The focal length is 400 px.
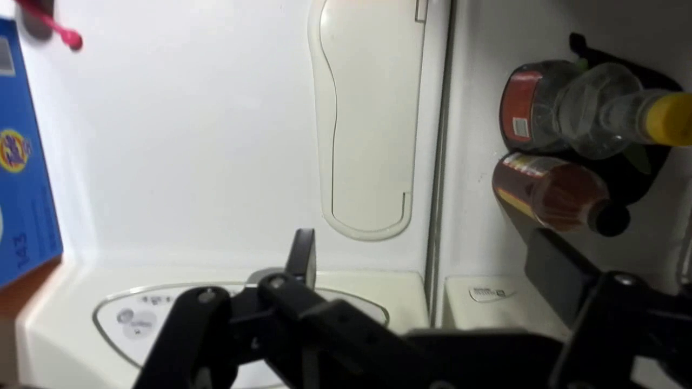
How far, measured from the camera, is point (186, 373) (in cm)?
8.2

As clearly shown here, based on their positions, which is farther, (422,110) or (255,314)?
(422,110)

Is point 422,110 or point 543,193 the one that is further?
point 422,110

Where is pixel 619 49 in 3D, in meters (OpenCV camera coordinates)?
(0.321, -0.176, 0.471)

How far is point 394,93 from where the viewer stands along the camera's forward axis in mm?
479

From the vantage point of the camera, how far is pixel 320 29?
1.519 feet

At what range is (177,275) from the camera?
0.528 meters

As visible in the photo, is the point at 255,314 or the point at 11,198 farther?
the point at 11,198

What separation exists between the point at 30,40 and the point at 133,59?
121 mm

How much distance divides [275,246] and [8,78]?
1.184 ft

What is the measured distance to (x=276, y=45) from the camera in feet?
1.542

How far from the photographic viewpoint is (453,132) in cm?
49.9

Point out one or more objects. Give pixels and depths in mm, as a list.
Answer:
- yellow-capped bottle (597, 112): 324 mm

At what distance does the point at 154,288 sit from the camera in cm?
51.2

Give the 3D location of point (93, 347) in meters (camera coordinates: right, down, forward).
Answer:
(-0.292, 0.171, 0.453)

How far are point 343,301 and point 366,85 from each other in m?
0.411

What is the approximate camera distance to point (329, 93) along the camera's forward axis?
18.92 inches

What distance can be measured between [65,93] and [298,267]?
0.511m
